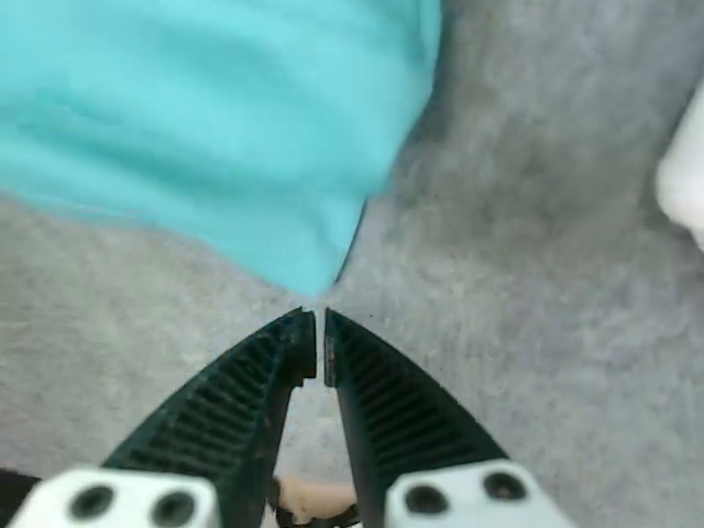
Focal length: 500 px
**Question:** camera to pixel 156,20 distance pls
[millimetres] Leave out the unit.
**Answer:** 104

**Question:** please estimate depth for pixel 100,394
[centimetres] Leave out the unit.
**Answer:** 18.8

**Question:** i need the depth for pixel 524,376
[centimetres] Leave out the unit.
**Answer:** 16.9

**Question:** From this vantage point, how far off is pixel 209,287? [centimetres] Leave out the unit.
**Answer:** 15.6

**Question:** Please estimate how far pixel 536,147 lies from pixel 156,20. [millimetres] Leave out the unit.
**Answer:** 91

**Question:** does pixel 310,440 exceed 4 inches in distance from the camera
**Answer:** Yes

